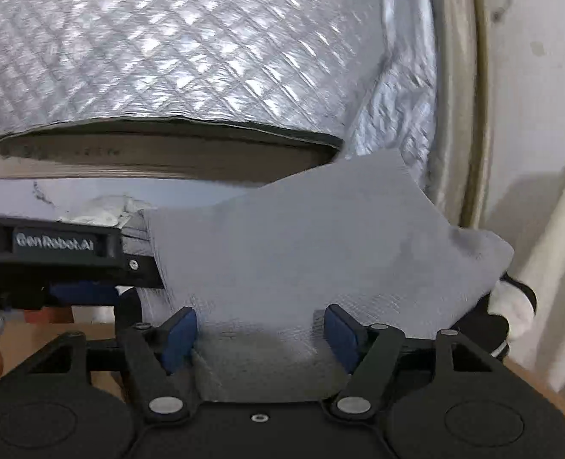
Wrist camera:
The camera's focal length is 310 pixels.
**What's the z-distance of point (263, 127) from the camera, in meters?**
0.613 m

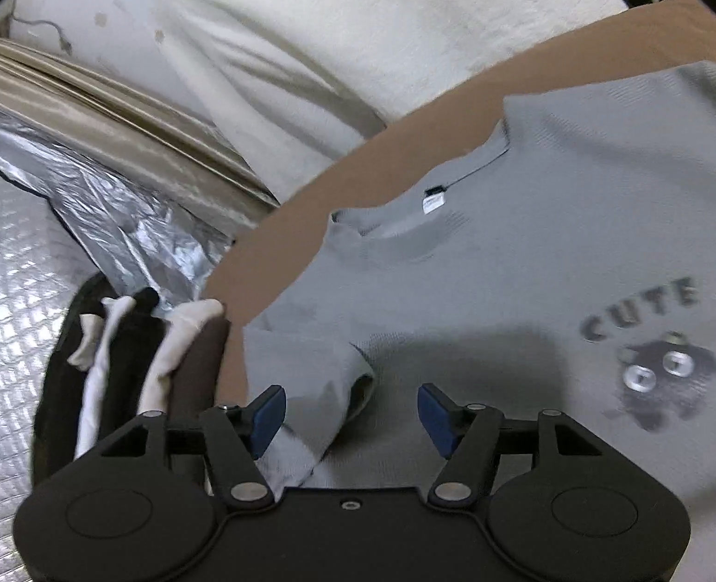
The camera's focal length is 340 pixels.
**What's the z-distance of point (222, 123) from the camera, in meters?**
0.650 m

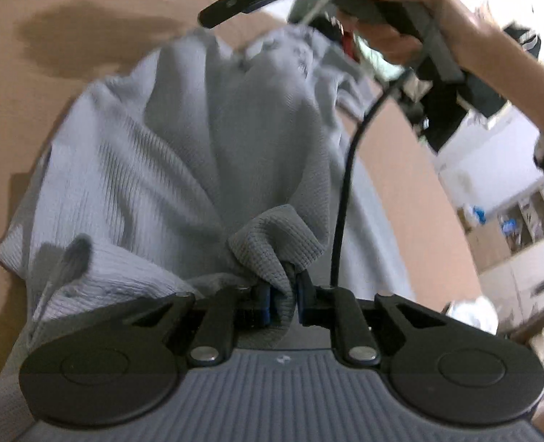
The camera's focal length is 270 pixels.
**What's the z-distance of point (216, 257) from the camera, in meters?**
0.155 m

